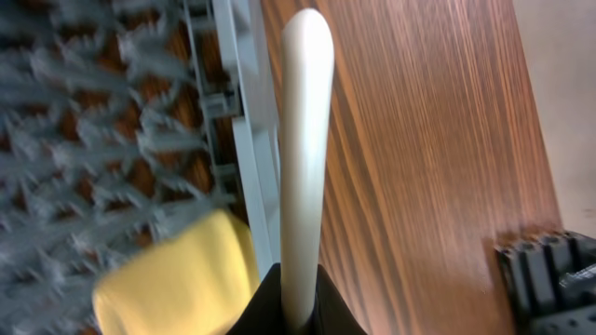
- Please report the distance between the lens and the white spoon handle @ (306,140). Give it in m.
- The camera is 0.057 metres from the white spoon handle @ (306,140).
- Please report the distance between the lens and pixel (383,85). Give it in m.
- The camera is 0.254 metres from pixel (383,85).
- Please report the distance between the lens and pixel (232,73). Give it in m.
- The camera is 0.160 metres from pixel (232,73).
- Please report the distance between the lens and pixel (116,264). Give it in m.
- The camera is 0.264 metres from pixel (116,264).
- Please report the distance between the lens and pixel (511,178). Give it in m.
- The camera is 0.258 metres from pixel (511,178).
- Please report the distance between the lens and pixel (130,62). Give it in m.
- The camera is 0.245 metres from pixel (130,62).
